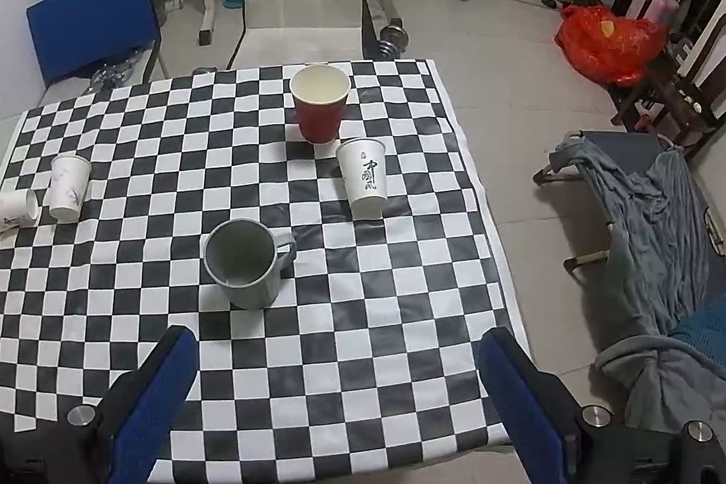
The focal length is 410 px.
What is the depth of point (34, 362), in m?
0.461
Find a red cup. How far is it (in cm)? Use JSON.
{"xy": [318, 103], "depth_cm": 59.6}
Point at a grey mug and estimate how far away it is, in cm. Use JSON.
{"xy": [245, 262], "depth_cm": 51.7}
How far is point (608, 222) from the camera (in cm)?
124.1
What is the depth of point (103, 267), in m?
0.550
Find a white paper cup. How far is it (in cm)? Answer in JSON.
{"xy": [68, 189], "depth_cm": 56.0}
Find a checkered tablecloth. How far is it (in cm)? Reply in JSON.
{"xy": [354, 355], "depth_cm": 52.0}
